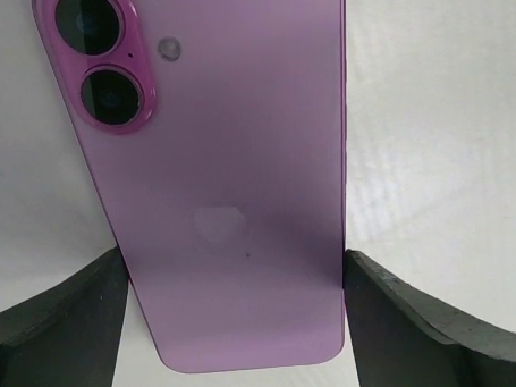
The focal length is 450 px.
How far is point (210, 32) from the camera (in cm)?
10.3
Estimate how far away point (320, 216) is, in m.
0.134
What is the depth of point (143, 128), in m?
0.116
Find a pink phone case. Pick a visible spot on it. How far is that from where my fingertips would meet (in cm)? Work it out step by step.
Where the fingertips would meet: pixel (236, 260), depth ≈ 14.9 cm
Pink phone case: pixel (220, 185), depth ≈ 12.6 cm
Forward = object depth - fingertip depth = 12.6 - 14.9 = -2.3 cm
Right of the fingertips ≈ -0.4 cm
Down from the fingertips ≈ -2.4 cm
Total distance = √(forward² + right² + down²) = √((-2.3)² + (-0.4)² + (-2.4)²) = 3.3 cm
